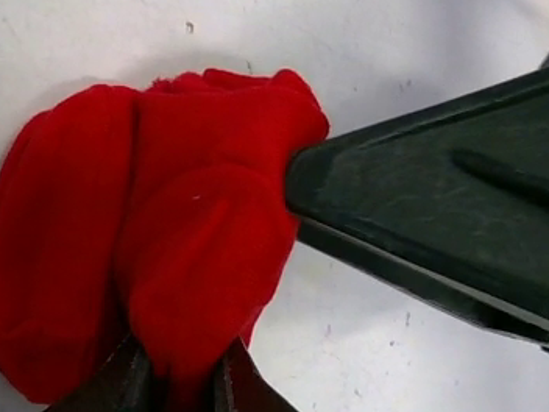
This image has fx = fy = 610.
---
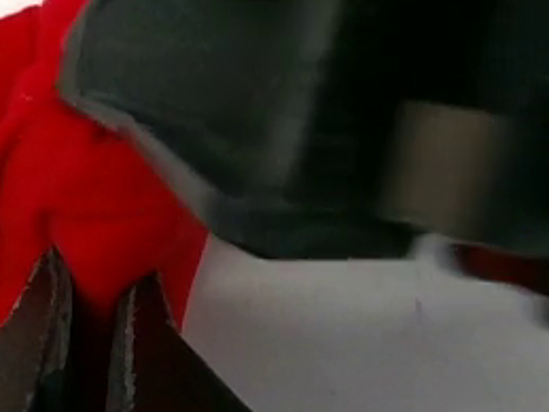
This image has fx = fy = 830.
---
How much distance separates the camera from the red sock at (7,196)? 13.6 cm
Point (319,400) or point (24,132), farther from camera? point (319,400)
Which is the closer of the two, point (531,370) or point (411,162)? point (411,162)
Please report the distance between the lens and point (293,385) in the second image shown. 18.3 cm
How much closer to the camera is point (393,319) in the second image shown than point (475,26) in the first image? 12.5 cm
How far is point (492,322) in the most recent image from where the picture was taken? 19.0 cm
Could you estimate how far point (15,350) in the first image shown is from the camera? 12.5 cm
